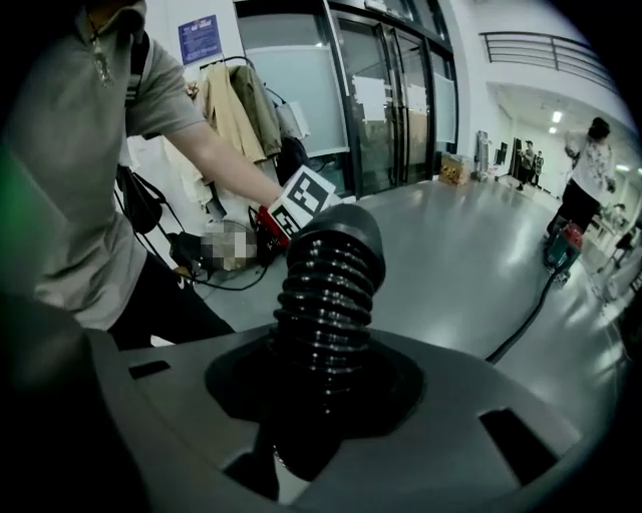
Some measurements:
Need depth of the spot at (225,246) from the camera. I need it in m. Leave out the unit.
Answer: 1.02
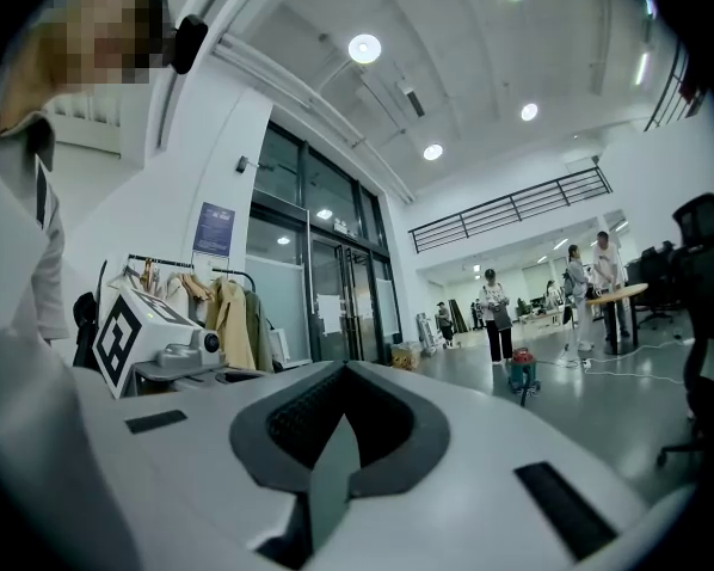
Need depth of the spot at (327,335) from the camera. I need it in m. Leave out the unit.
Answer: 2.48
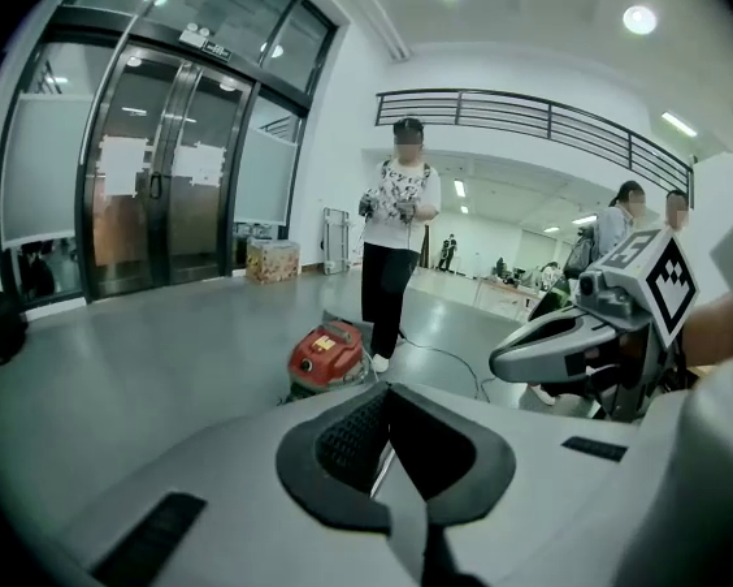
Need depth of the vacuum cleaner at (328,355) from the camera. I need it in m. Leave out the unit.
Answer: 0.65
